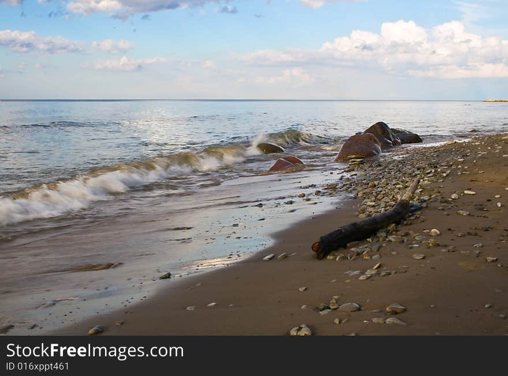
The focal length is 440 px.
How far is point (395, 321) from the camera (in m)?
3.168
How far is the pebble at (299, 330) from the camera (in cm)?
319.3
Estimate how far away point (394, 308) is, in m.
3.359
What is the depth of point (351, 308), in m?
3.502
